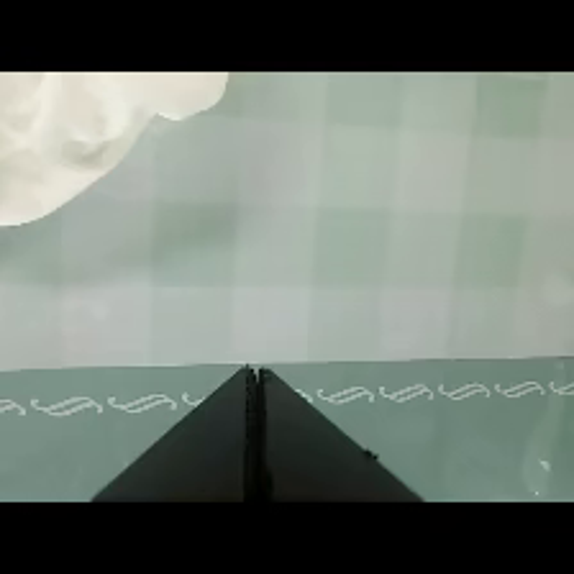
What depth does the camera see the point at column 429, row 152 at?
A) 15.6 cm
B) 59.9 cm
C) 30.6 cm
C)
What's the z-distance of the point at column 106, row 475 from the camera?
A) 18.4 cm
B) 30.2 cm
B)
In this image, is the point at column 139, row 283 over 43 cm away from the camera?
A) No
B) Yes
A)
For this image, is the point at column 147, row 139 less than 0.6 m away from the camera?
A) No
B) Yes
B)
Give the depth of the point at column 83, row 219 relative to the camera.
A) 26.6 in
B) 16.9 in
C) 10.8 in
C)
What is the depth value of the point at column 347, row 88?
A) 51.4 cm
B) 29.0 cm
B)
